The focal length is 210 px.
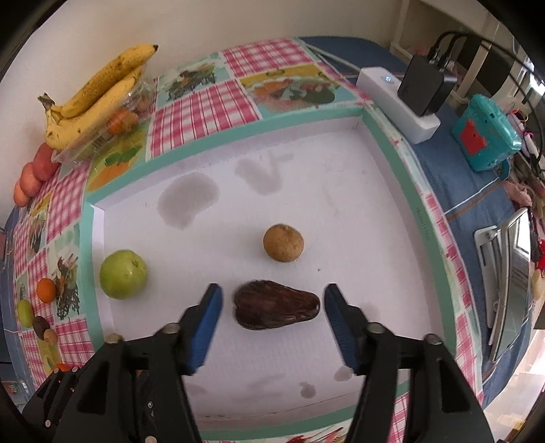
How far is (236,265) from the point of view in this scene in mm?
151

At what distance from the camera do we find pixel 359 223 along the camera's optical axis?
0.152 m

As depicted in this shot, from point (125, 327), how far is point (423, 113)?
0.363 meters

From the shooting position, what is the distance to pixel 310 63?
0.739 ft

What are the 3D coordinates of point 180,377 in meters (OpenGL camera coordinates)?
(-0.029, -0.046, -0.051)

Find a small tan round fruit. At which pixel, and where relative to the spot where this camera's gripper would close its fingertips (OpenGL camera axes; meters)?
(283, 243), offset (0.006, 0.031, -0.001)

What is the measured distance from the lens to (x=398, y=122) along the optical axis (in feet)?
0.591

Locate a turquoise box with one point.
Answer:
(485, 133)

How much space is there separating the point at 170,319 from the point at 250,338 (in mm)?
67

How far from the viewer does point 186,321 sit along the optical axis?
0.259 feet

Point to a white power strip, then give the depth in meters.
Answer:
(396,104), 0.167 meters

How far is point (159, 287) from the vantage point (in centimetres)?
15.1

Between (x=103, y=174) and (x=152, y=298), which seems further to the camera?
(x=103, y=174)

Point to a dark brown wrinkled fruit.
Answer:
(277, 309)

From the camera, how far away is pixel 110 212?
0.568ft

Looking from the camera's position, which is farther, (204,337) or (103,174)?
(103,174)

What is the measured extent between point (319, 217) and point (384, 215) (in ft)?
0.182

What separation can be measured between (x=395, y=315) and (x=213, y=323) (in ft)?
0.434

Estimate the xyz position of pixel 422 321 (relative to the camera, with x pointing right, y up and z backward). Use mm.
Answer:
(126, -73, -129)

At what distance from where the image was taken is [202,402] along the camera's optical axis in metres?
0.125

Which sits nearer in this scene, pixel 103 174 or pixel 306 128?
pixel 306 128
